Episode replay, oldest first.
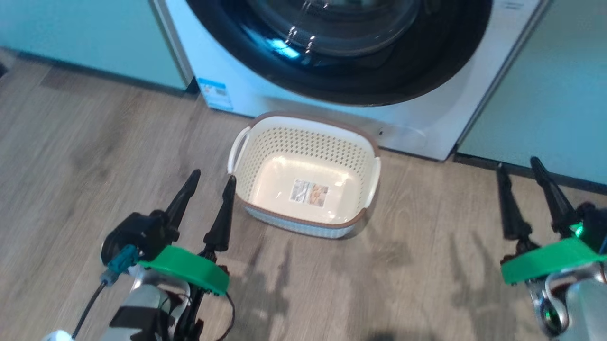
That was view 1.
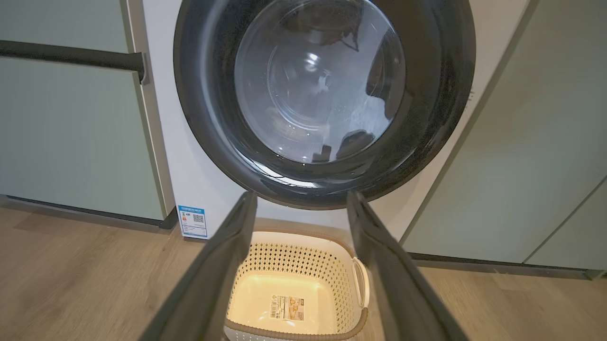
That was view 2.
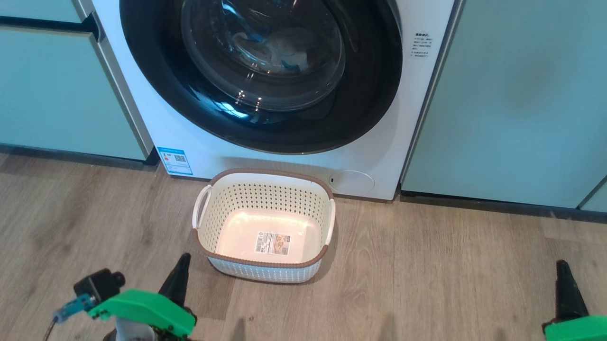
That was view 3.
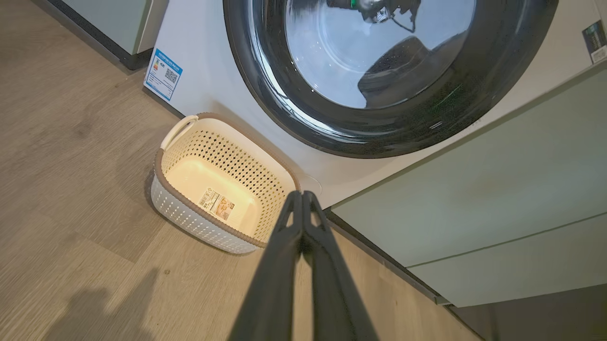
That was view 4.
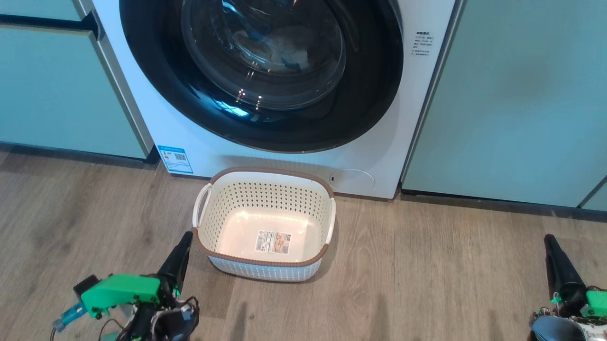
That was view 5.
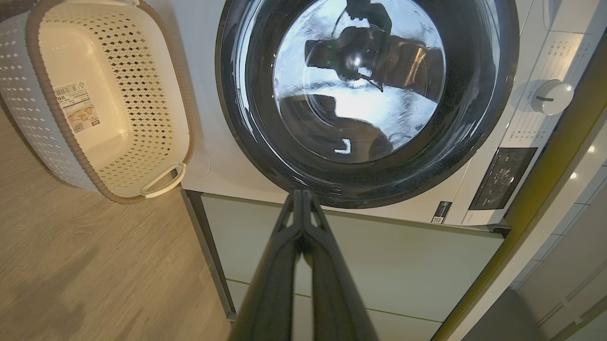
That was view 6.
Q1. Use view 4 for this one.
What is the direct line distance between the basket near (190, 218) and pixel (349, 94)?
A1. 37.5 cm.

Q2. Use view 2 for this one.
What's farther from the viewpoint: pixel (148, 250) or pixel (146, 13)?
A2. Pixel (148, 250).

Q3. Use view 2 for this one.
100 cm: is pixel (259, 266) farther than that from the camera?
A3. No.

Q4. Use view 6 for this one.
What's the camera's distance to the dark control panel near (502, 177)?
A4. 43.6 cm.

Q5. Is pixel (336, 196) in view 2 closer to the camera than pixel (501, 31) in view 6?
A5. No.

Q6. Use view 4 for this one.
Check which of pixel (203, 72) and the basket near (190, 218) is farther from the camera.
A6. Pixel (203, 72).

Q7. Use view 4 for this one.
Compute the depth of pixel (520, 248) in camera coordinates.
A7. 65.3 cm.

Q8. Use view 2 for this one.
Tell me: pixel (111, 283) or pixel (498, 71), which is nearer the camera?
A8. Pixel (498, 71).

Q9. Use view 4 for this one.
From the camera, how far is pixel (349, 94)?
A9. 45.4 cm.

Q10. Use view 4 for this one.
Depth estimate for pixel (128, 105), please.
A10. 55.3 cm.

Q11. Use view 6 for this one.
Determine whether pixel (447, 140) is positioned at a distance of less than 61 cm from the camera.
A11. Yes.

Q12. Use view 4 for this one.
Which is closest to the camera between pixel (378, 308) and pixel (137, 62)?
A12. Pixel (137, 62).

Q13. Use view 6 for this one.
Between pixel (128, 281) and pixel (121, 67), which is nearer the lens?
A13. Pixel (121, 67).

